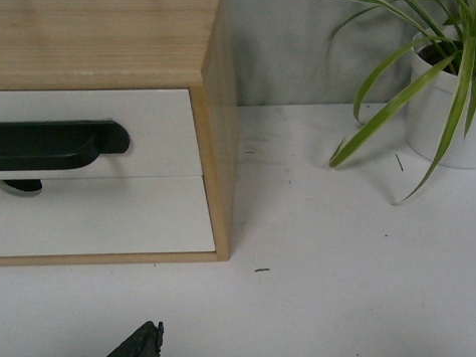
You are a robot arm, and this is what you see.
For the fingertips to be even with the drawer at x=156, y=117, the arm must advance 0.23 meters.
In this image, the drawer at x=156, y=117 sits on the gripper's left.
